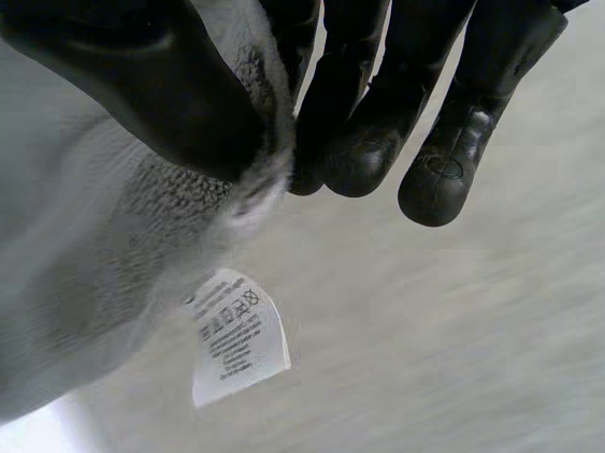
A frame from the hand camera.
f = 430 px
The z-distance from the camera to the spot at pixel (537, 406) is 585 mm.
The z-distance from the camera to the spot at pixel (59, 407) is 536 mm.
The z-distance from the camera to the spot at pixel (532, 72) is 575 mm.
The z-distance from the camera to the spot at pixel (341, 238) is 565 mm.
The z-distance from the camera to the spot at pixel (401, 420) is 575 mm.
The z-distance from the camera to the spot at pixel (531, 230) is 579 mm.
